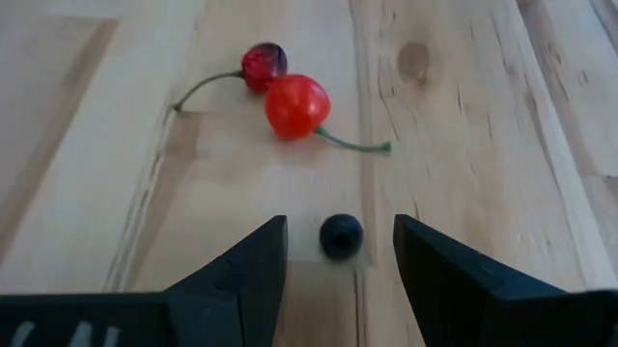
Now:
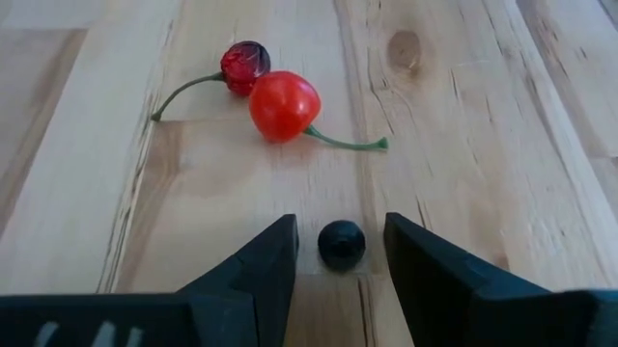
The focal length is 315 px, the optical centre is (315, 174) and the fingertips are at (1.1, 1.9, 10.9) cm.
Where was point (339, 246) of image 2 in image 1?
[339, 237]
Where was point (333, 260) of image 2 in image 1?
[333, 251]
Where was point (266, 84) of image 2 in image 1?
[282, 85]
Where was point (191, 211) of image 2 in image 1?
[204, 198]
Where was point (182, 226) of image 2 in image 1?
[193, 214]
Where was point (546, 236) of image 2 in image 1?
[533, 246]
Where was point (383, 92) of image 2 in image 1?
[391, 99]
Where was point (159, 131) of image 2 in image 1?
[180, 120]
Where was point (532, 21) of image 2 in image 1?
[538, 43]
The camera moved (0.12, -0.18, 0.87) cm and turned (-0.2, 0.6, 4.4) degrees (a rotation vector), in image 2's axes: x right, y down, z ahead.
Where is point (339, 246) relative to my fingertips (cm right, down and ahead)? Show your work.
Match in image 1: (339, 237)
Lens distortion: small, but there's too little parallax to triangulate reliably
Estimated depth: about 10.3 cm
Right of the camera = (x - centre x) * depth / focal length = (339 - 315) * 10.3 / 315 = 0.8 cm
Down from the camera = (y - centre y) * depth / focal length = (246 - 174) * 10.3 / 315 = 2.4 cm
From the fingertips = (right, down, depth) - fingertips = (0.8, 2.4, 10.3) - (1.1, 1.9, 10.9) = (-0.3, 0.5, -0.6) cm
Is that point where the fingertips would close? yes
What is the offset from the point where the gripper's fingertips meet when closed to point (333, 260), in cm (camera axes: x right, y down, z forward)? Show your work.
Match in image 1: (333, 251)
Lens distortion: small
Without the rotation = (333, 251) rotated by (0.2, -0.6, -4.4) degrees = (335, 248)
Disparity in y = 248 - 260 = -12 px
Pixels from centre = 248 - 174 = 74 px
Depth = (focal length * move down - pixels from centre * move ahead) / disparity = (315 * (-0.18) - 74 * 0.87) / (-12) = (-56.7 - 64.38) / (-12) = -121.08 / (-12) = 10.1 cm
Right of the camera = (x - centre x) * depth / focal length = (333 - 315) * 10.1 / 315 = 0.6 cm
Down from the camera = (y - centre y) * depth / focal length = (260 - 174) * 10.1 / 315 = 2.8 cm
From the fingertips = (right, down, depth) - fingertips = (0.6, 2.8, 10.1) - (1.1, 1.9, 10.9) = (-0.5, 0.9, -0.8) cm
Is that point where the fingertips would close? yes
